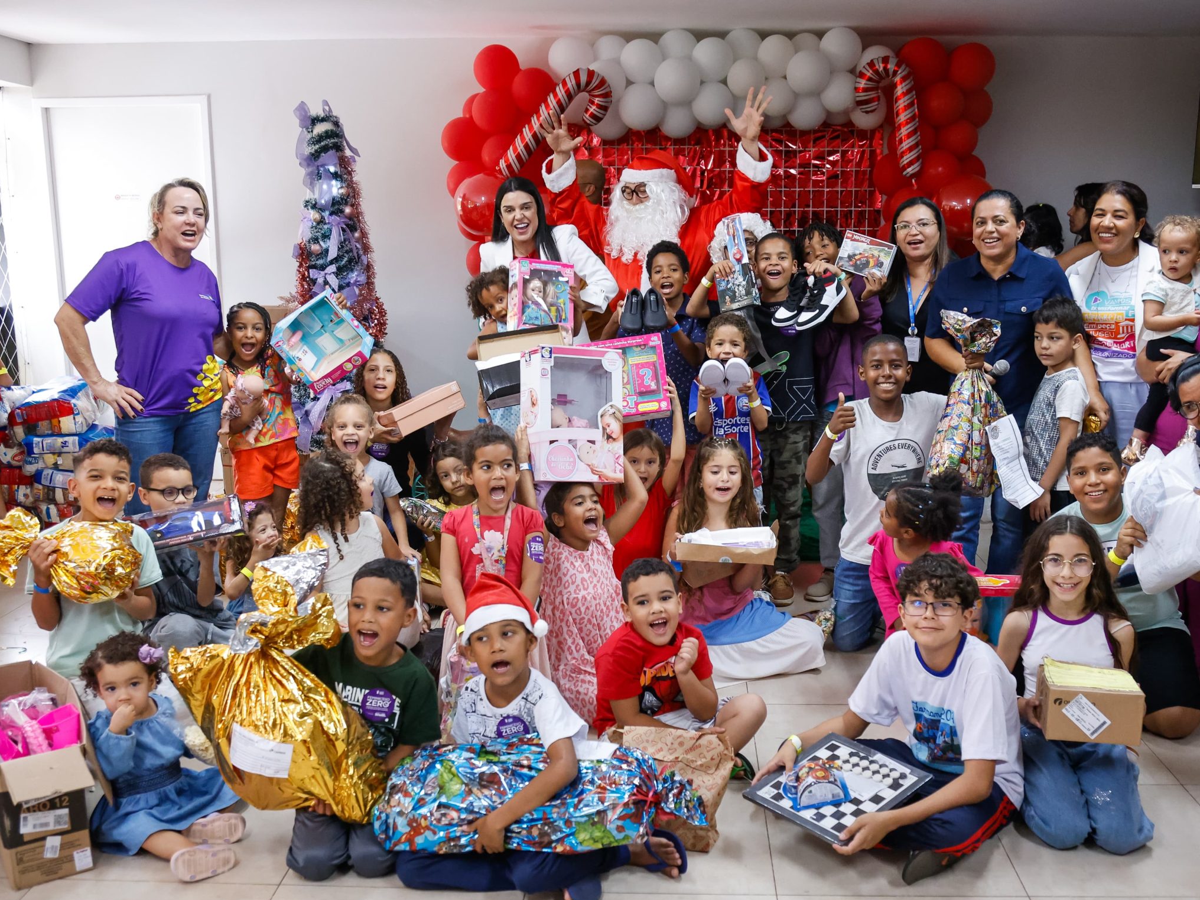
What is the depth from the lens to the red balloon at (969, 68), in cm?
615.6
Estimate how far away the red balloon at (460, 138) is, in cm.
633.2
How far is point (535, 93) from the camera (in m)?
6.07
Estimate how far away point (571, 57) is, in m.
6.14
